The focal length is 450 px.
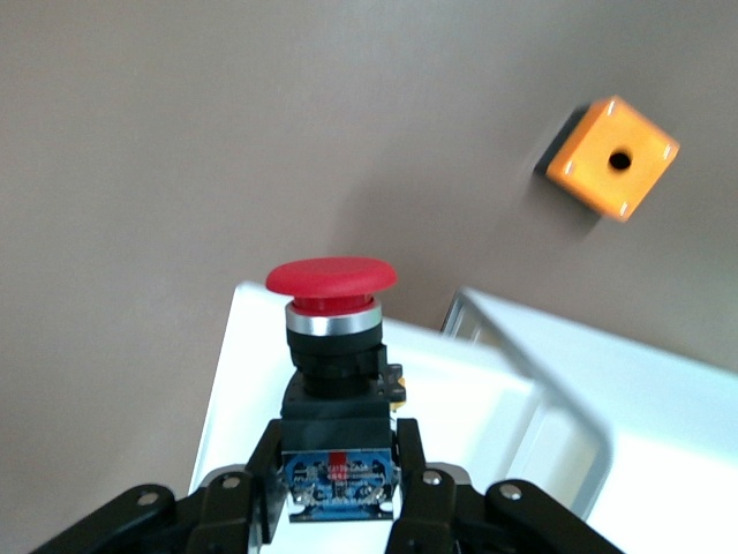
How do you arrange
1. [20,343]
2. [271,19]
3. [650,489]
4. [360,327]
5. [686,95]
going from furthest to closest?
[20,343] → [686,95] → [271,19] → [650,489] → [360,327]

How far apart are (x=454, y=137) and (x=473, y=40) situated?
0.087 meters

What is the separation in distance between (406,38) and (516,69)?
0.107 m

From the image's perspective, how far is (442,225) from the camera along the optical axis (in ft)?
1.488

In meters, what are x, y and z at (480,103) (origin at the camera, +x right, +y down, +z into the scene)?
(0.103, -0.167, 0.424)

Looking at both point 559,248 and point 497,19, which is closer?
point 497,19

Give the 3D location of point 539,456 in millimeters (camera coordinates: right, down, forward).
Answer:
(102, 108, 270)

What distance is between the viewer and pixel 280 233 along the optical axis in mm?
449

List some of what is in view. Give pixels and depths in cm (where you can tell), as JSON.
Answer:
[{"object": "red button", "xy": [330, 279], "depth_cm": 12.8}, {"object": "drawer", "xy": [484, 398]}]

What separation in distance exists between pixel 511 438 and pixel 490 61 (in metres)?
0.331

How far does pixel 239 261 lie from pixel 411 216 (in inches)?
7.10

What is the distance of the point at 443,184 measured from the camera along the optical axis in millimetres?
443

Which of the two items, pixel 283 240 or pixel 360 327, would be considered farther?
pixel 283 240

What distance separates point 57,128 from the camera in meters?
0.414

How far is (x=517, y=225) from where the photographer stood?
1.496 ft

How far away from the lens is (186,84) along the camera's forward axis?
16.11 inches

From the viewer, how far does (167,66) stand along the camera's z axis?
0.404 m

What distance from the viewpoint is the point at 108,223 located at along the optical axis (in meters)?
0.438
